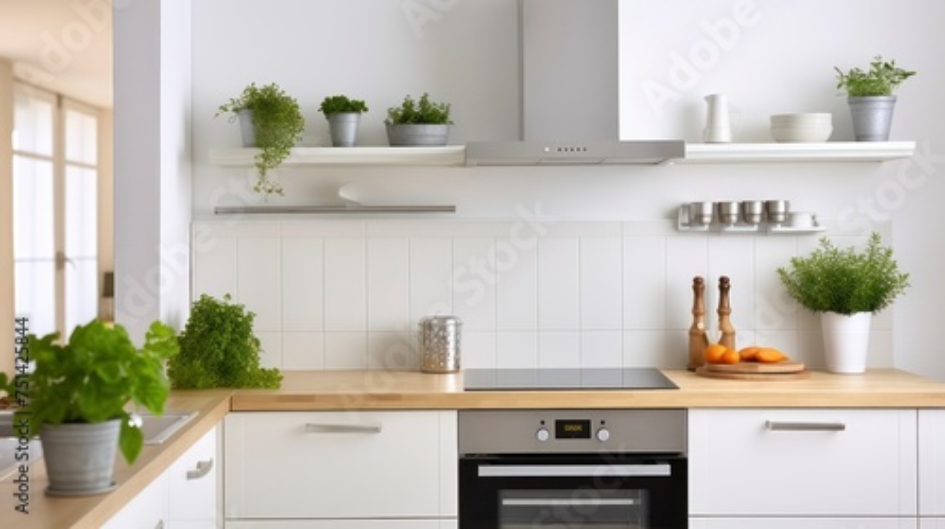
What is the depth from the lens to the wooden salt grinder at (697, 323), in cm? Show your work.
Edges: (699, 275), (697, 368)
Physical span across the view ≈ 30.0 cm
Apparent span = √((699 - 697)² + (368 - 275)²) = 93 px
Focal length ≈ 1250 px
Distance = focal length · physical span / apparent span = 1250 · 30.0 / 93 = 403.2 cm
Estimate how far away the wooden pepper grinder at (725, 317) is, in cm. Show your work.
Edges: (725, 275), (727, 348)
Physical span across the view ≈ 23.3 cm
Apparent span = √((727 - 725)² + (348 - 275)²) = 73 px
Distance = focal length · physical span / apparent span = 1250 · 23.3 / 73 = 399.0 cm
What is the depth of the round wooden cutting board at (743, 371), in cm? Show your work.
Edges: (695, 372), (805, 369)
Physical span across the view ≈ 33.3 cm
Apparent span = √((805 - 695)² + (372 - 369)²) = 110 px
Distance = focal length · physical span / apparent span = 1250 · 33.3 / 110 = 378.4 cm
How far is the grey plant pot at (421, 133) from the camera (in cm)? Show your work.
Edges: (387, 135), (448, 135)
Physical span across the view ≈ 19.6 cm
Apparent span = 448 - 387 = 61 px
Distance = focal length · physical span / apparent span = 1250 · 19.6 / 61 = 401.6 cm
